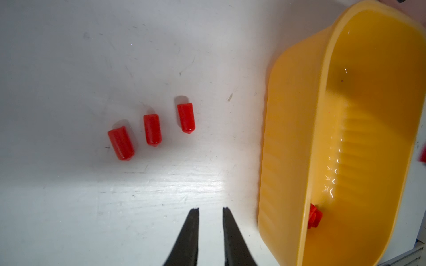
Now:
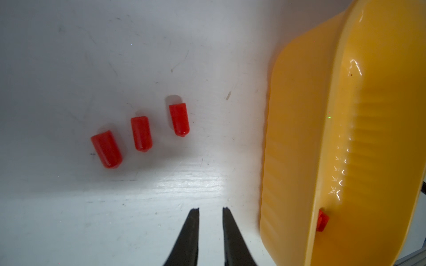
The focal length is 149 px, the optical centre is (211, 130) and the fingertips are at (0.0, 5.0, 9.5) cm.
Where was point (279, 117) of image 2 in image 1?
[276, 117]
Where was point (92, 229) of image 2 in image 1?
[104, 218]
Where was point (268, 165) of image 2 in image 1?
[266, 162]
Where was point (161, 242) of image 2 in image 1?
[166, 233]
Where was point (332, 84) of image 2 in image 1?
[321, 87]
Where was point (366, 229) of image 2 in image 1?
[357, 224]
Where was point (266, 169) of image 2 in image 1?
[264, 166]
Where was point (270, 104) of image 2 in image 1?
[267, 106]
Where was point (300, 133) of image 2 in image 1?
[295, 131]
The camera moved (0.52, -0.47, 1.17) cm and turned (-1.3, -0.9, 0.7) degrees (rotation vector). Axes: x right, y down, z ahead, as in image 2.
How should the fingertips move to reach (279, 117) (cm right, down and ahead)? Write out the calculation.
In image 1: (276, 117)
Lens distortion: small
Corrected for the turn = (276, 117) rotated by (1.3, 0.9, -0.7) degrees = (279, 113)
Shift in y = 113 - 117 = -4 px, too small to triangulate
Depth ≈ 12.3 cm
Right of the camera = (x - centre x) · depth / focal length = (279 - 211) · 12.3 / 149 = 5.6 cm
Down from the camera = (y - centre y) · depth / focal length = (117 - 130) · 12.3 / 149 = -1.1 cm
Offset = (right, down, depth) - fingertips = (5.6, -1.1, 12.3) - (0.0, 5.0, 9.5) = (5.6, -6.1, 2.8) cm
Between the fingers? no
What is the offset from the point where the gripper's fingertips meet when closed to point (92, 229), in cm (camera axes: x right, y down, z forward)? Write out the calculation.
In image 1: (104, 218)
Lens distortion: small
Corrected for the turn = (104, 218) rotated by (1.3, 0.9, -0.7) degrees = (110, 214)
Shift in x = 110 - 92 = 18 px
Pixels from centre = 110 - 211 = -101 px
Depth = (focal length · move right - pixels from centre · move ahead) / shift = (149 · 0.52 - (-101) · 1.17) / 18 = (77.48 - (-118.17)) / 18 = 195.65 / 18 = 10.9 cm
Right of the camera ≈ -8.7 cm
Down from the camera ≈ 6.8 cm
Offset = (right, down, depth) - fingertips = (-8.7, 6.8, 10.9) - (0.0, 5.0, 9.5) = (-8.7, 1.8, 1.4) cm
Between the fingers? no
